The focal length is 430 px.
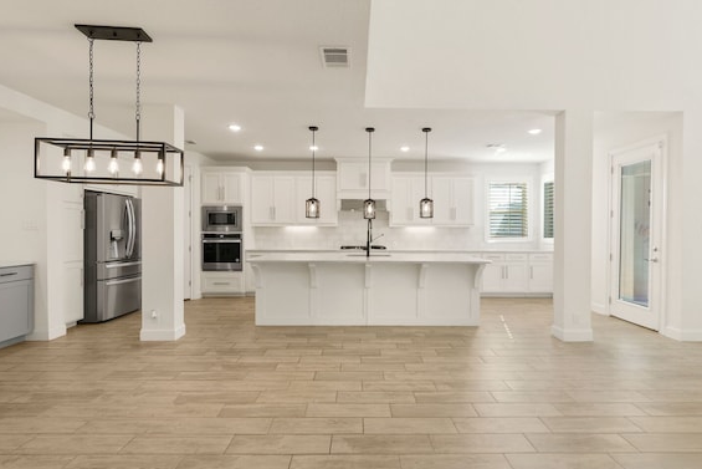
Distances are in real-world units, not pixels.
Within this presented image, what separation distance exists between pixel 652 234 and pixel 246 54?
5.11 meters

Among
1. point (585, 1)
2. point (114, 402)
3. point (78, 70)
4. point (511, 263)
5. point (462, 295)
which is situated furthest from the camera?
point (511, 263)

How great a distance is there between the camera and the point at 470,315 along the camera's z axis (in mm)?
5594

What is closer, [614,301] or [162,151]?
[162,151]

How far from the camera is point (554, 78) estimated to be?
185 inches

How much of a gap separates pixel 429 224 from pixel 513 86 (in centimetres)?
374

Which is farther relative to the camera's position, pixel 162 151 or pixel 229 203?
pixel 229 203

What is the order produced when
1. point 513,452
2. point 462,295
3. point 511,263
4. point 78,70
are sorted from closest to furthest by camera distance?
point 513,452, point 78,70, point 462,295, point 511,263

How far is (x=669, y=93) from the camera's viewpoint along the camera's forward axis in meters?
4.70

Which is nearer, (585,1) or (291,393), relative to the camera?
(291,393)

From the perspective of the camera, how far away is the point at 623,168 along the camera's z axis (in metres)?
5.81

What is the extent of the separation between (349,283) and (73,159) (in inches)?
145

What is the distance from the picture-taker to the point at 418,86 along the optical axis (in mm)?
4826

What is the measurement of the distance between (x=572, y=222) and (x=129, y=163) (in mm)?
6012

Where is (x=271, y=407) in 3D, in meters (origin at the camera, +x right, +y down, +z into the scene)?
(-0.56, 1.21, 3.07)

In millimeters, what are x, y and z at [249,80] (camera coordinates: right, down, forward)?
(-939, -1428, 3990)

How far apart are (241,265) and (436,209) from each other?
379 cm

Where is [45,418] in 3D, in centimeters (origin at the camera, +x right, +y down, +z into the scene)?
(-201, 121, 294)

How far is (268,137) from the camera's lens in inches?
258

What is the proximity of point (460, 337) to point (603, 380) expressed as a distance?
168 centimetres

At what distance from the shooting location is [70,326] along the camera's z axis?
562 cm

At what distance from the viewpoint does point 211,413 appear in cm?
298

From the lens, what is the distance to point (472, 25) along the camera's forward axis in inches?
182
